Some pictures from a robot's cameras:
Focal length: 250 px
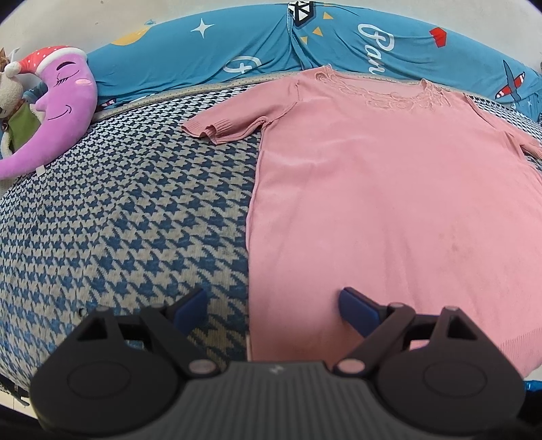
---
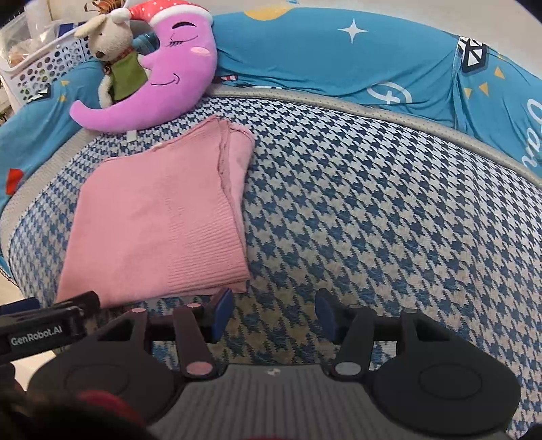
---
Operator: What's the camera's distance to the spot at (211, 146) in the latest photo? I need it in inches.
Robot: Around 9.8 inches.
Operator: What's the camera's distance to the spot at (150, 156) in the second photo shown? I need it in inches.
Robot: 10.8 inches or so.
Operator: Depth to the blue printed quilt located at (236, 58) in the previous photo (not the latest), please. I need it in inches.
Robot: Roughly 15.8 inches.
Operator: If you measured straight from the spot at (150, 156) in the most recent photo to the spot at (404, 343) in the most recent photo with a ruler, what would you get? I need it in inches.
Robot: Looks like 12.4 inches.
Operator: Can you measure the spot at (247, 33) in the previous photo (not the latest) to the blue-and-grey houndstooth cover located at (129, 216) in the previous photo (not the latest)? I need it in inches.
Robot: That's roughly 16.2 inches.
